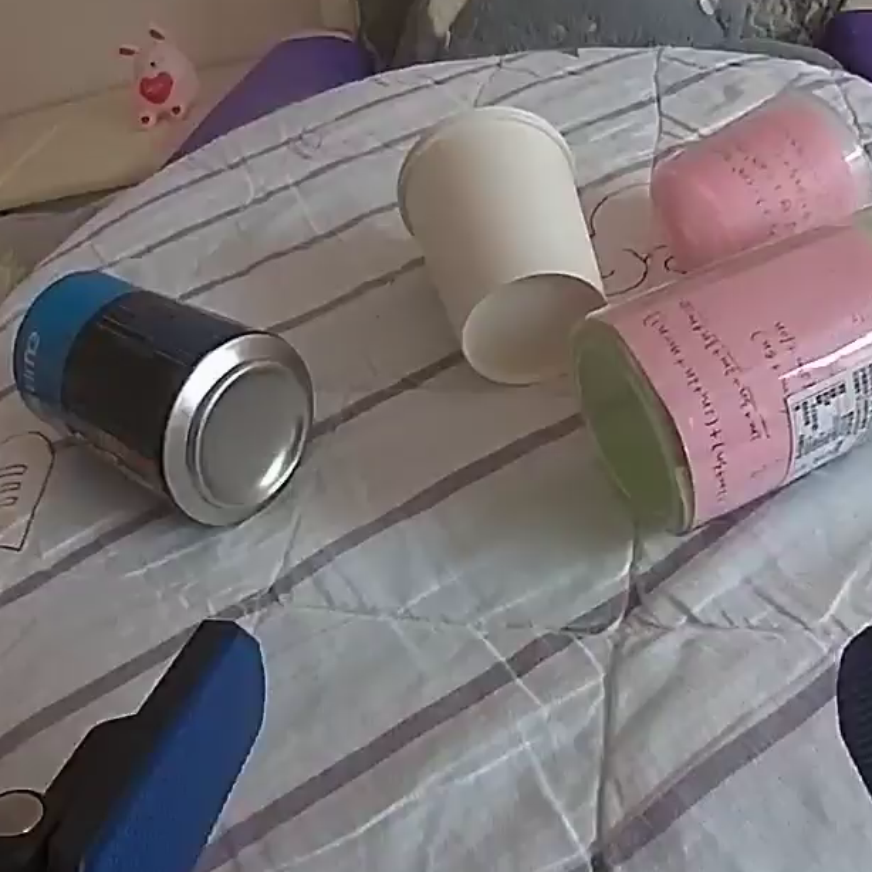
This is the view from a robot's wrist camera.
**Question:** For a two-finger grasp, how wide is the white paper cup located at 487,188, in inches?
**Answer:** 2.3 inches

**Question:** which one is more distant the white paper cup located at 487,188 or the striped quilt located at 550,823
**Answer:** the white paper cup

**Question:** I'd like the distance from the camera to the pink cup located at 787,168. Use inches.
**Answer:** 12.2 inches

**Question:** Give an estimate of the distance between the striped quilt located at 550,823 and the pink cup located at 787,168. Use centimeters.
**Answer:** 23.9 centimeters

